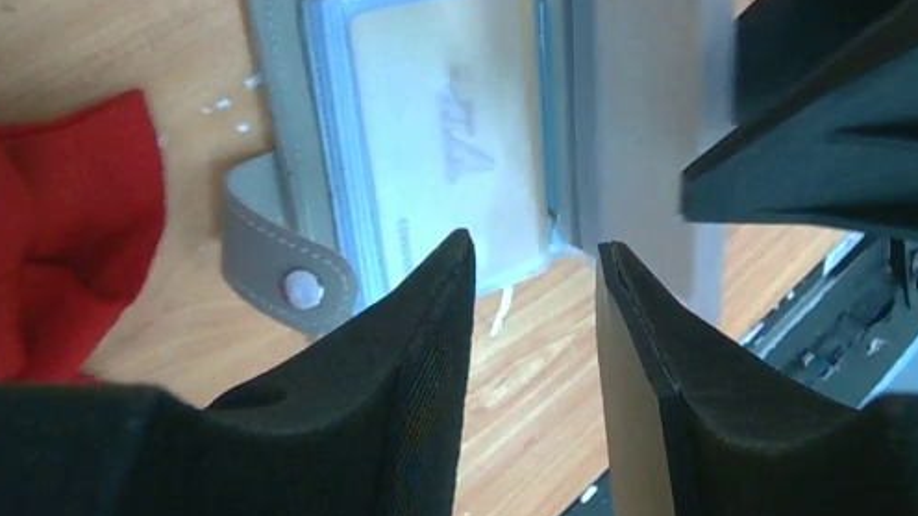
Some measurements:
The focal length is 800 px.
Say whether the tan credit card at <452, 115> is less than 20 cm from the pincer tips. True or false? True
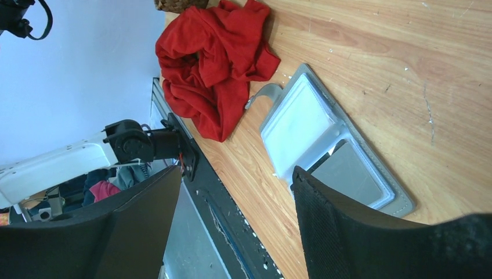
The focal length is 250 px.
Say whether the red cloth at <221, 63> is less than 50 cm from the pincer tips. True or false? True
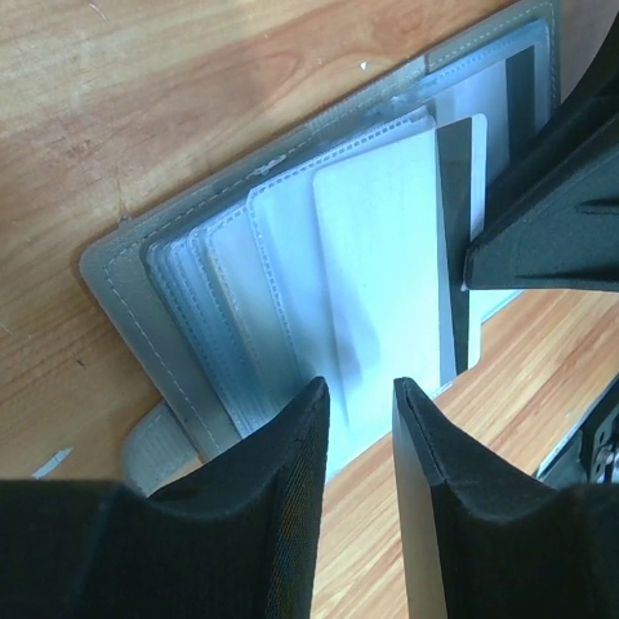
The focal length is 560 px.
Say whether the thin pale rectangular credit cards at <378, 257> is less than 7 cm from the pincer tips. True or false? True
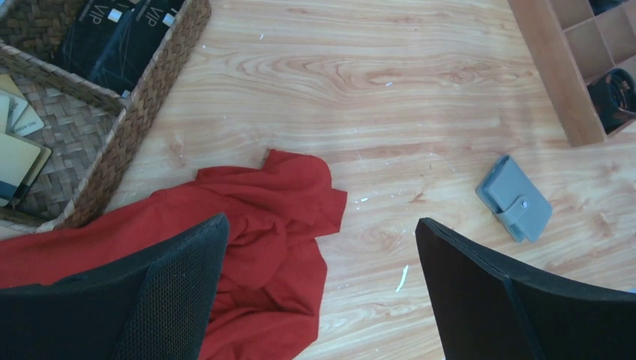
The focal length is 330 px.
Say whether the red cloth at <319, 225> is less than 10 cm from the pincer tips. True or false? False
